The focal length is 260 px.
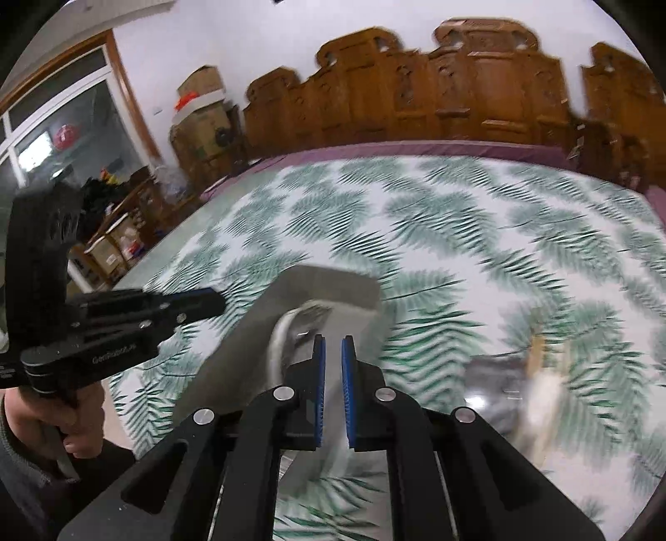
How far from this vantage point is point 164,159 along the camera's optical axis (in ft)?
5.547

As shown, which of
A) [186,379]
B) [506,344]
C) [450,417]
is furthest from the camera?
[186,379]

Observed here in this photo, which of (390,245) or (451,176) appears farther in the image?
(451,176)

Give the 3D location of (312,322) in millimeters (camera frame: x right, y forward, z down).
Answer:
(-20, 266, 44)

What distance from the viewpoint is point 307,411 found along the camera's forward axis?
74 mm

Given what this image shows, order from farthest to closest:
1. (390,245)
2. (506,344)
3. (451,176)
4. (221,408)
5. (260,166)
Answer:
1. (260,166)
2. (451,176)
3. (390,245)
4. (221,408)
5. (506,344)

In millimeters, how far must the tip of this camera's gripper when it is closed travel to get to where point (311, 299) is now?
170

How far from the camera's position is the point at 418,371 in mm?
200

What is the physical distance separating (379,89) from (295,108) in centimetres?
59.8

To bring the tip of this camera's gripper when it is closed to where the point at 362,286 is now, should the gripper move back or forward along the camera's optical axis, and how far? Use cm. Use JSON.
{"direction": "forward", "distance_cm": 11.0}

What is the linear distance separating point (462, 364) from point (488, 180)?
38.8cm

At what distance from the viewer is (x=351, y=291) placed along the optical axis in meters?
0.256

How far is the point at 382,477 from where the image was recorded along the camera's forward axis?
0.144m

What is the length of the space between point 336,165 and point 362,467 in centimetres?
70.1

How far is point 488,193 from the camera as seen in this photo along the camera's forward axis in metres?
0.365

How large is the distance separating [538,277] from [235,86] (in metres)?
2.274

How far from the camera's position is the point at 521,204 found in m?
0.320

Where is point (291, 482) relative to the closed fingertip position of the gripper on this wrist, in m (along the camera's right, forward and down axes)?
(-0.029, 0.008, 0.106)

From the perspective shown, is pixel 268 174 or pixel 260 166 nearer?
pixel 268 174

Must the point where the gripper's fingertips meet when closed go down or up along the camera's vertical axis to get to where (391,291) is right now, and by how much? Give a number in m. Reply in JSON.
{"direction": "up", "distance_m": 0.025}

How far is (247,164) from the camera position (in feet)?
5.686

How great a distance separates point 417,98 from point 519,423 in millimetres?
1316

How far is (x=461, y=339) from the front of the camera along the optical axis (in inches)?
8.18

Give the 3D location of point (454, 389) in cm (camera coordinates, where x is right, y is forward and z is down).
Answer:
(9.9, 17.7, 8.8)

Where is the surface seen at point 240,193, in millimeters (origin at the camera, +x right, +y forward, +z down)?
(-299, 769, -285)

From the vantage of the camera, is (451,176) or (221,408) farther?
(451,176)

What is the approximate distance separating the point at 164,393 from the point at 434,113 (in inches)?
53.55
